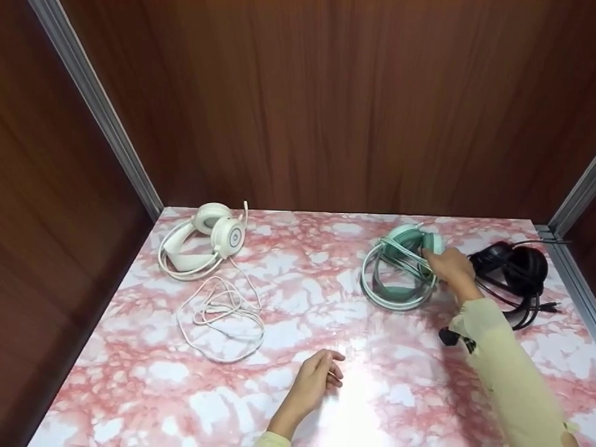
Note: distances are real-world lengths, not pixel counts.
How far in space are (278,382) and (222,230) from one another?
38.0 centimetres

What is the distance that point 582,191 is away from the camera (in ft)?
2.617

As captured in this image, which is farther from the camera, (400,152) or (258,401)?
(400,152)

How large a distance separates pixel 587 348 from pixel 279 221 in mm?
786

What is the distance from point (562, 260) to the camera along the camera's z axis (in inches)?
32.43

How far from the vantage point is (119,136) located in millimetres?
853

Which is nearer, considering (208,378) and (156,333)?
(208,378)

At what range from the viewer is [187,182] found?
983mm

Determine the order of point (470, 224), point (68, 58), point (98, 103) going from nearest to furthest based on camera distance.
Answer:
point (68, 58) < point (98, 103) < point (470, 224)

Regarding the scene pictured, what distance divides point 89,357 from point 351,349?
561mm

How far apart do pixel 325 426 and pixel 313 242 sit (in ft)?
1.459

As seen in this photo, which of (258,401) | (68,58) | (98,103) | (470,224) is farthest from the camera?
(470,224)

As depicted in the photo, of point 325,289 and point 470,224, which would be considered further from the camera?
point 470,224

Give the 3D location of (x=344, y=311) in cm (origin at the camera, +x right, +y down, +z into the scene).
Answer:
(11.0, 20.6, 75.5)

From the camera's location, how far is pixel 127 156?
2.925 feet

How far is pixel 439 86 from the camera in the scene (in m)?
0.683

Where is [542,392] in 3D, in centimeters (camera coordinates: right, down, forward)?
(32.1, 22.2, 40.6)

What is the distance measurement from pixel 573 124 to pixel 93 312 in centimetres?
119.6

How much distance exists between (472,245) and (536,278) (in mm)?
186

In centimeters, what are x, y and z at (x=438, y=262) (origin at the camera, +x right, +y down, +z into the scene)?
(28.1, 7.9, 63.4)

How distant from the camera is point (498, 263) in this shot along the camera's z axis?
72.6 cm

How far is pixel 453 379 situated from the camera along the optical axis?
63.3 centimetres

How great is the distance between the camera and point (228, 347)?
714mm
